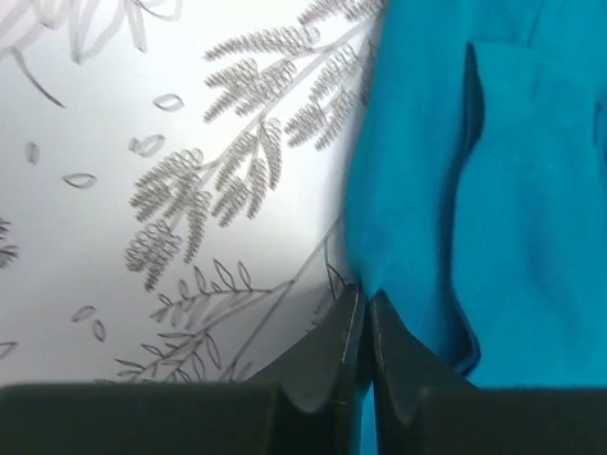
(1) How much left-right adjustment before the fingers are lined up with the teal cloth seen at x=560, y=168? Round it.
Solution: It comes to 7 cm to the right.
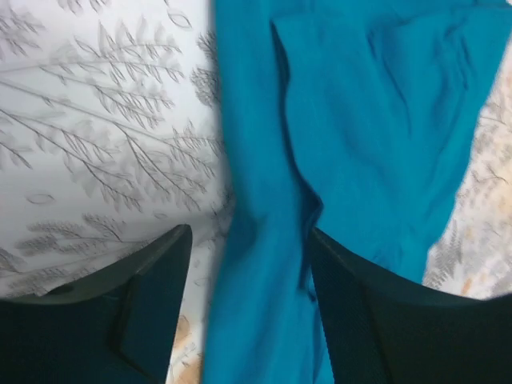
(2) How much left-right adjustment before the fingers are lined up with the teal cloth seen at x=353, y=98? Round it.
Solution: It comes to 6 cm to the right.
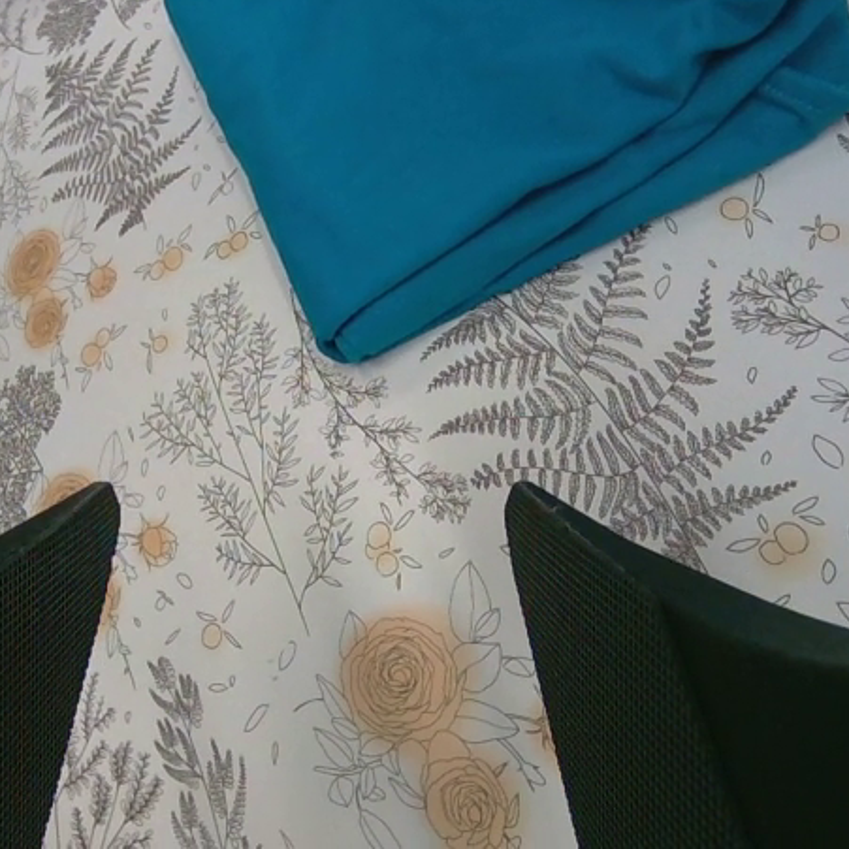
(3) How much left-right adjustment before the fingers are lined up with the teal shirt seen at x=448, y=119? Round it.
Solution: It comes to 5 cm to the right.
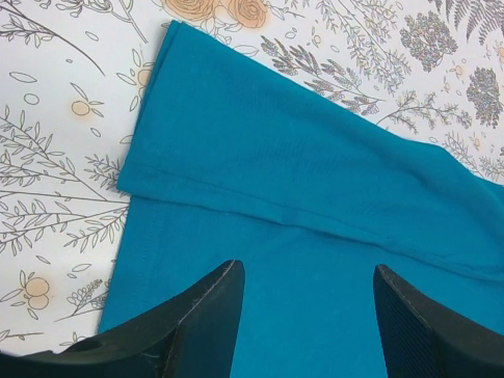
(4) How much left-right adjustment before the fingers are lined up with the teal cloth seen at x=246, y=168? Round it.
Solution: It comes to 4 cm to the left.
